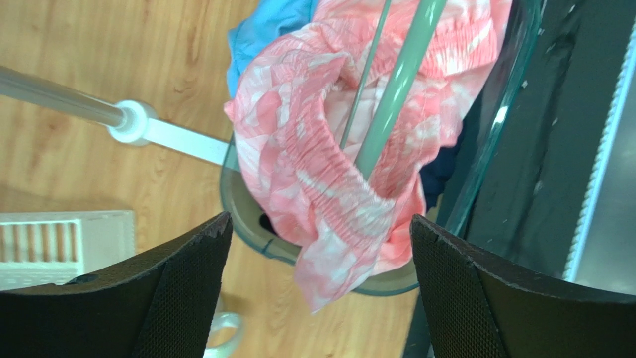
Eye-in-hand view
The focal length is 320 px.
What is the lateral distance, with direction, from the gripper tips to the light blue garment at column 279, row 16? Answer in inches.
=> 1.7 in to the left
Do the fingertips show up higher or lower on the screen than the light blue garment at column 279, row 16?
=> Lower
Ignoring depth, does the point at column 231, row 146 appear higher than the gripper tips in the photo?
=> Yes
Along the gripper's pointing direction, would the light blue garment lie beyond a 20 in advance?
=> No
